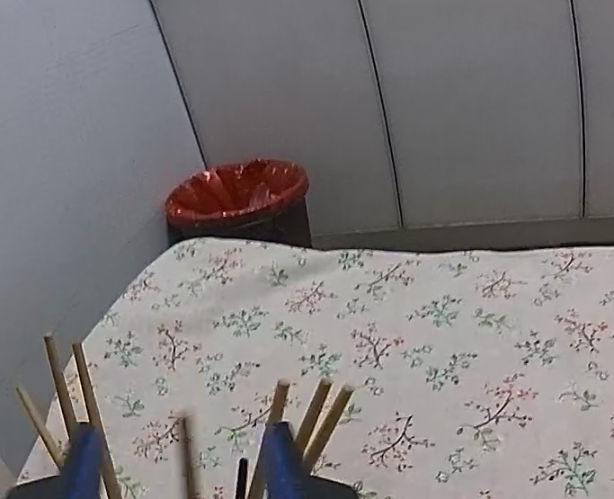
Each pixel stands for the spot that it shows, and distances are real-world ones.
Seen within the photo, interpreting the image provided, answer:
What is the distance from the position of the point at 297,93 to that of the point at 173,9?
0.963 feet

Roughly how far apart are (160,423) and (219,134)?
77.2cm

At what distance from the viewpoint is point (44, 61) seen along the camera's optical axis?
689 mm

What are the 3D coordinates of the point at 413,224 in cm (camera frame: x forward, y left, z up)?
(114.0, -22.3, 5.4)

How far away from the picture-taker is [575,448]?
356 millimetres

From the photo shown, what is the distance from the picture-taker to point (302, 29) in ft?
3.206

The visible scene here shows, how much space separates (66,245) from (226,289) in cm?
27.5

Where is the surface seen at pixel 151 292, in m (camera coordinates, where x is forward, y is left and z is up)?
(0.591, 0.170, -0.047)

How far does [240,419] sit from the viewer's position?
1.472 feet

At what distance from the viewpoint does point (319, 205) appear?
1.158 meters

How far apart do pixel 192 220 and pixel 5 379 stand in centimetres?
40.7

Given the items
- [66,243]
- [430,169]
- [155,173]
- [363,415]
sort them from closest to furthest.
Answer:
1. [363,415]
2. [66,243]
3. [155,173]
4. [430,169]

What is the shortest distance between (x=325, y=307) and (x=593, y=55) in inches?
29.52

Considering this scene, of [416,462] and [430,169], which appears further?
[430,169]

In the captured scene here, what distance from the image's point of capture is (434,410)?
0.420 metres

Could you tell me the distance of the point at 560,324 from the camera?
47.0 cm

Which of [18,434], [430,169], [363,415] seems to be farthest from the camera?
[430,169]

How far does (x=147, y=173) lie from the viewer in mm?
937

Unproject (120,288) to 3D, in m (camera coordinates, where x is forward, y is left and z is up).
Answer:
(0.829, 0.289, -0.059)

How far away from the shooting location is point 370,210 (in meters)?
1.142

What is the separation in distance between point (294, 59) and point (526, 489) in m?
0.864

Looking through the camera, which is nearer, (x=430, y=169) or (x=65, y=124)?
(x=65, y=124)

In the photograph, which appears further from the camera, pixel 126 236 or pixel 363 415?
pixel 126 236
